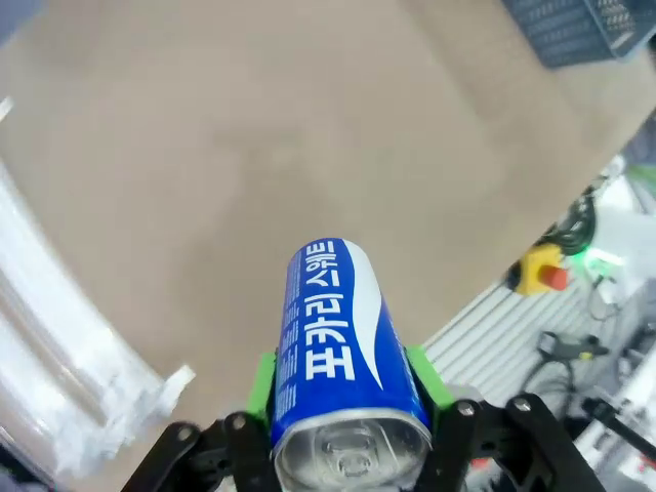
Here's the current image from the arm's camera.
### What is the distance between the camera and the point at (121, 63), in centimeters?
29.6cm, roughly.

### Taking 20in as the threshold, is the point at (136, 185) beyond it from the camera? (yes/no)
No

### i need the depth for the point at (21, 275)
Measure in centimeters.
30.2cm or so.

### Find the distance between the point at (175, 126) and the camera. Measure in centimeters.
Roughly 32.1cm.

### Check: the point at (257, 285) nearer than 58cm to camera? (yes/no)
Yes

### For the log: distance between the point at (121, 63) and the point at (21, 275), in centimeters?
~24.6cm

